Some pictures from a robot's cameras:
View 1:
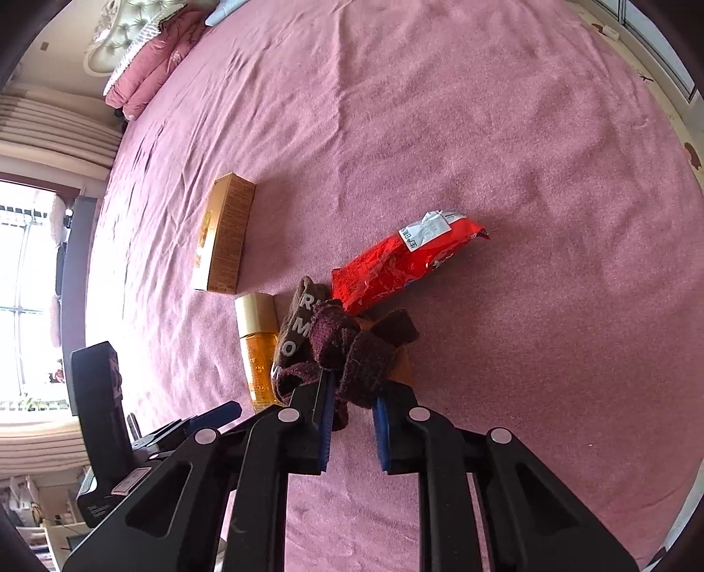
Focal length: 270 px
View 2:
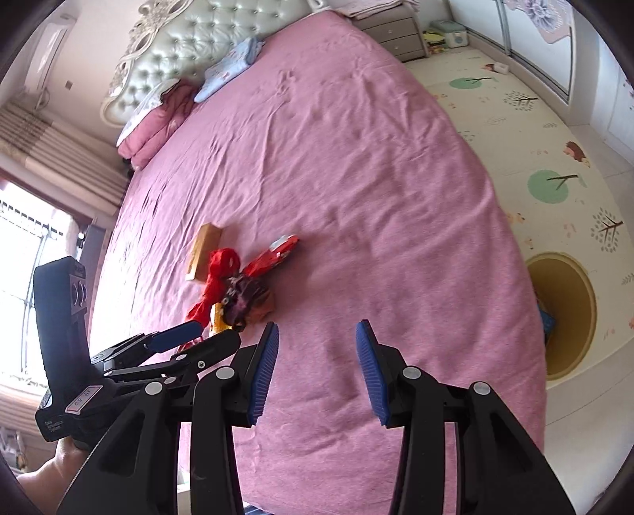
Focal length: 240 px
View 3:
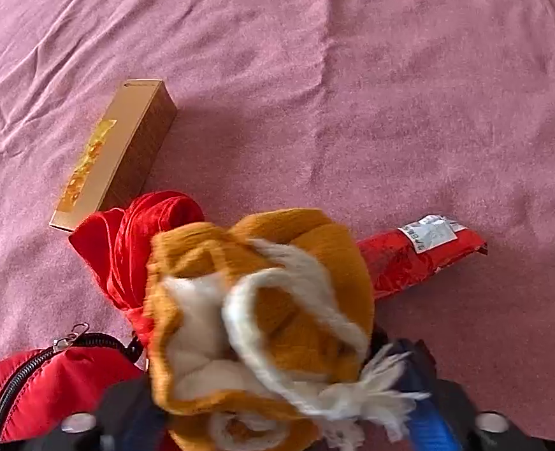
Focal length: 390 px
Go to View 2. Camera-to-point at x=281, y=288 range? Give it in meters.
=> 0.356
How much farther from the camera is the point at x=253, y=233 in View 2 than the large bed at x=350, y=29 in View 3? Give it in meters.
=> 0.122
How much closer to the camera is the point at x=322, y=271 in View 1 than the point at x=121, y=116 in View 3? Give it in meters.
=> 0.036
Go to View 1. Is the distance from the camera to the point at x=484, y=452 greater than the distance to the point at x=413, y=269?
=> No.
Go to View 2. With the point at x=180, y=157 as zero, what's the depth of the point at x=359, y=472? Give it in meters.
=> -0.671
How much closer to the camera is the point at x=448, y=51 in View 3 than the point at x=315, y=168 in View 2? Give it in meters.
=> 0.115
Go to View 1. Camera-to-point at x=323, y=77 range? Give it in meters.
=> 0.238
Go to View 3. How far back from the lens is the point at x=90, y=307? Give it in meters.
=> 0.238
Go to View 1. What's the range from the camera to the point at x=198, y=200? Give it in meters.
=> 0.332
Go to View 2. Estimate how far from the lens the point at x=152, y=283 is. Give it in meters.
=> 0.613
